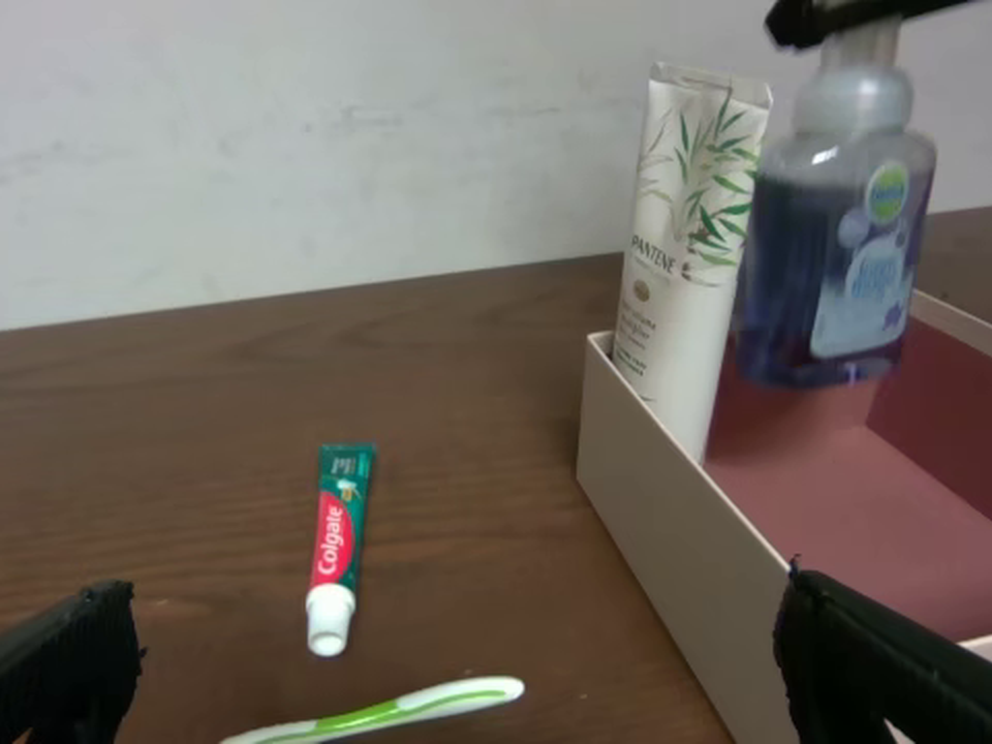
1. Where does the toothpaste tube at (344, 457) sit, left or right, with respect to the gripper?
Left.
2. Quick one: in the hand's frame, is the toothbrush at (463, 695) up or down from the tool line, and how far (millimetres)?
Move 156 millimetres down.
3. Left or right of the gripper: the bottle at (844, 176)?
I'm going with right.
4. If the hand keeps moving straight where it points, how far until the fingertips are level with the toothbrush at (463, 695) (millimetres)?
The toothbrush at (463, 695) is 109 millimetres ahead.
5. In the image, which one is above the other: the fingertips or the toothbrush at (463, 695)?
The fingertips appear above the toothbrush at (463, 695) in the image.
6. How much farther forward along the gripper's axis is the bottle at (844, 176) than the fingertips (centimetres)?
The bottle at (844, 176) is 18.9 centimetres ahead.
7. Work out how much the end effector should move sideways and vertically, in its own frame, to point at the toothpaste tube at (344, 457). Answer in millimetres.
It's 58 millimetres left and 142 millimetres down.
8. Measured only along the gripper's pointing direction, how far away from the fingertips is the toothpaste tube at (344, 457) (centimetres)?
Still 25.6 centimetres.
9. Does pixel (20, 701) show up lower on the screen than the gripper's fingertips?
Yes.
